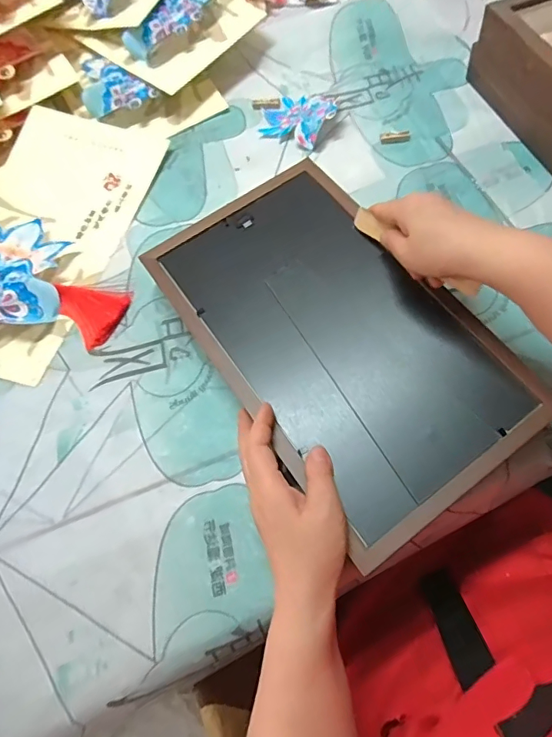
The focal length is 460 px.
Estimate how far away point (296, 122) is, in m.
0.543
